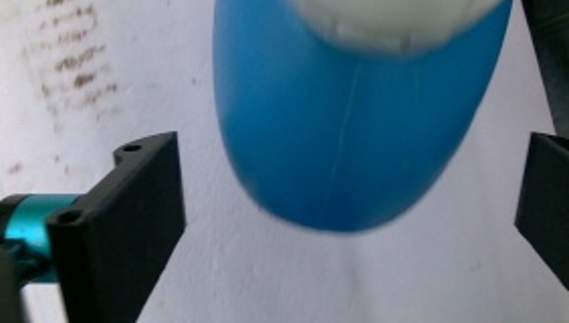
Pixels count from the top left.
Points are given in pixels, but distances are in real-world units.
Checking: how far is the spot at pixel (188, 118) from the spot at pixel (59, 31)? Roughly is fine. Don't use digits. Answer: eight centimetres
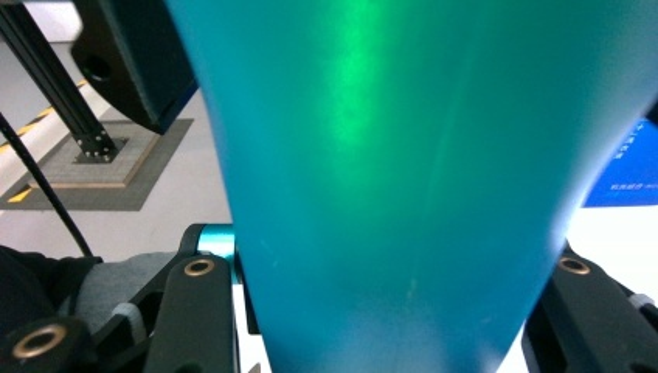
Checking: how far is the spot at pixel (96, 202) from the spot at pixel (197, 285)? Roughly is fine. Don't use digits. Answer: one hundred seventy-four centimetres
